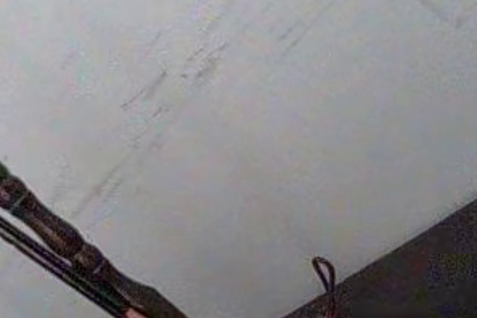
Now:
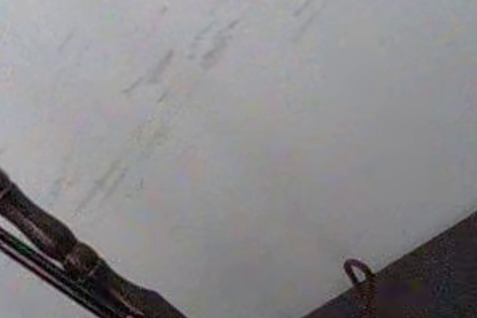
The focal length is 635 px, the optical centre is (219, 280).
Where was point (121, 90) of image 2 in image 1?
[119, 105]
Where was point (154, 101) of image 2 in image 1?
[150, 115]
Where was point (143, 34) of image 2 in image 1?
[140, 54]
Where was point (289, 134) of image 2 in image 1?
[273, 146]
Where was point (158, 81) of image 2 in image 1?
[153, 96]
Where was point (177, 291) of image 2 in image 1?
[168, 291]
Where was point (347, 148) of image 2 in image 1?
[326, 160]
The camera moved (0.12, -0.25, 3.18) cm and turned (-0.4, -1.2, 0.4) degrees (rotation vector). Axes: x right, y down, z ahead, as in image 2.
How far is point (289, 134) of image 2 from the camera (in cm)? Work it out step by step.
Same point in image 1: (273, 146)
Lens distortion: small
With the camera's turn undone = (273, 146) rotated by (0.4, 1.2, -0.4) degrees = (286, 141)
Disparity in y = 141 - 134 = 7 px, too small to triangulate
Depth: about 35.5 cm
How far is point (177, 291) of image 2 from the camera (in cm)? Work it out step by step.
Same point in image 1: (168, 291)
Lens distortion: small
With the camera's turn undone = (168, 291) rotated by (0.4, 1.2, -0.4) degrees = (181, 287)
Disparity in x = 181 - 177 = 4 px, too small to triangulate
Depth: about 45.1 cm
